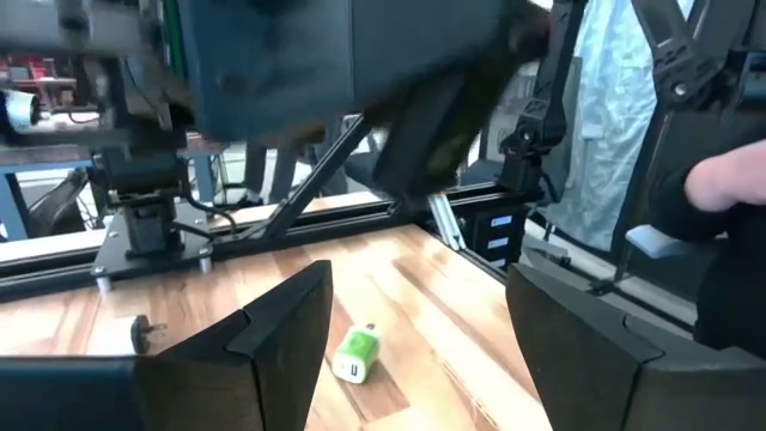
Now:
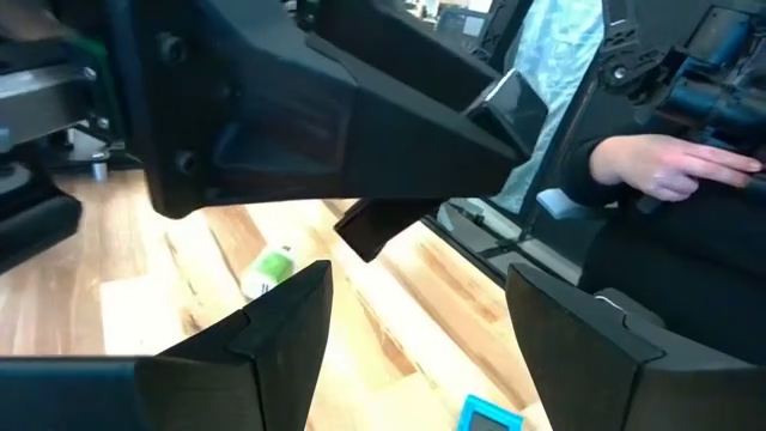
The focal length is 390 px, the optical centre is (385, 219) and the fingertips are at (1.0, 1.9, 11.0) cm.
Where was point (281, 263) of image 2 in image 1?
[367, 344]
